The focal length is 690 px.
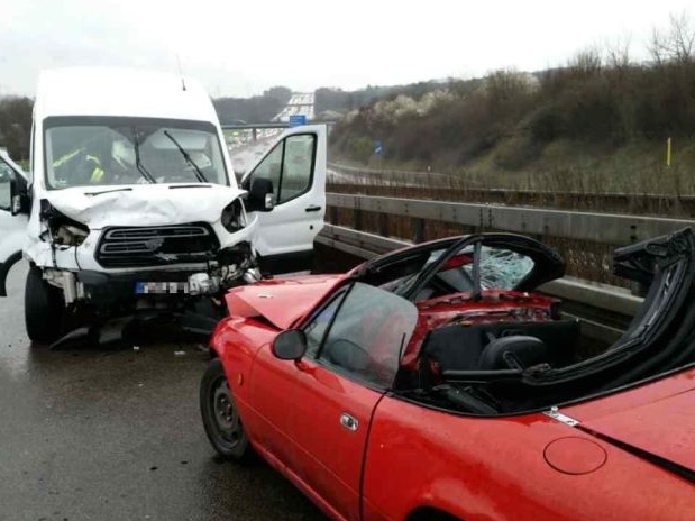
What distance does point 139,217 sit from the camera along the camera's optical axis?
6.35m

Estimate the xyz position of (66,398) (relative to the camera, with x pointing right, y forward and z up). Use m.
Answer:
(-2.23, 5.48, -1.09)

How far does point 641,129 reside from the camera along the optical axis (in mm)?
43515

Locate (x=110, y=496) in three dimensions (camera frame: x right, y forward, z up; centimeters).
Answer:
(-129, 376, -129)

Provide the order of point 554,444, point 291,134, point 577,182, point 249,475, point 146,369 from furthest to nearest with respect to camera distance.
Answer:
1. point 577,182
2. point 291,134
3. point 146,369
4. point 249,475
5. point 554,444

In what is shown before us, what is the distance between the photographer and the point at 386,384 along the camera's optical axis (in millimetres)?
2612

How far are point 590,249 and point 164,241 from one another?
3.83m

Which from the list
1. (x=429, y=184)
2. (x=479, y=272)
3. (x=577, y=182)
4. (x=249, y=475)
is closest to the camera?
(x=479, y=272)

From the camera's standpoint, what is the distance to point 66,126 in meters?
7.64

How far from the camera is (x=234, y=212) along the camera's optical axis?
711 centimetres

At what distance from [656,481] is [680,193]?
771 cm

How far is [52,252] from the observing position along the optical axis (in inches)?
255

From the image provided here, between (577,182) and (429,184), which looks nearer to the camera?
(577,182)

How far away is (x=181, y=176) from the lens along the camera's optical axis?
7.79 meters

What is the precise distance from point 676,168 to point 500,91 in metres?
50.3

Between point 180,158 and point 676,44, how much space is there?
4277cm

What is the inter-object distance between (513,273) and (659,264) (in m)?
1.16

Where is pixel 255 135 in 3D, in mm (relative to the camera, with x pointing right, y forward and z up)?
(-1346, 10055, 1831)

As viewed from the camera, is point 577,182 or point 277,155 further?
point 577,182

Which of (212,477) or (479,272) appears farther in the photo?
(212,477)

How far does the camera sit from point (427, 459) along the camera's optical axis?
223 cm

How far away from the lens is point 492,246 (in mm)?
3341

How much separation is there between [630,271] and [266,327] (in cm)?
190
